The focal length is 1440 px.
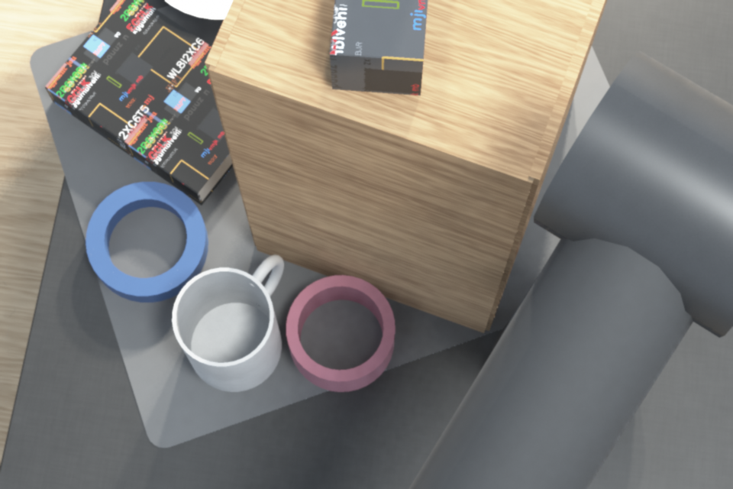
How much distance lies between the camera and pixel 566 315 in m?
0.73

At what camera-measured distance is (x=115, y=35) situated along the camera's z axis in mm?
1368

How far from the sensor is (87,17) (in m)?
2.23

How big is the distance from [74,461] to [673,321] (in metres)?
0.72

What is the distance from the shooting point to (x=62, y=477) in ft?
4.21

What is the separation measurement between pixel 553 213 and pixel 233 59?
0.30 meters

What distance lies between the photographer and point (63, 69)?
1358 mm

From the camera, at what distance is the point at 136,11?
137.5 centimetres

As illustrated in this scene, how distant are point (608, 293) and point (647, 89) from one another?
0.10 m

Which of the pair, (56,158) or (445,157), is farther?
(56,158)

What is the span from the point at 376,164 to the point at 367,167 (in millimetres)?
15

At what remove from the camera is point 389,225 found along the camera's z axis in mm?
1118

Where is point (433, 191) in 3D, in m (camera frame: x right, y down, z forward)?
(0.047, -0.037, 1.005)

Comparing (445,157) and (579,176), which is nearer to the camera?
(579,176)

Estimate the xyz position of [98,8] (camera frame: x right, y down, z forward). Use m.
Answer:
(-0.415, -0.367, 2.234)

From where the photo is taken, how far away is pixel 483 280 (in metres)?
1.16

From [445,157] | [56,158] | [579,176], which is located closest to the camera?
[579,176]

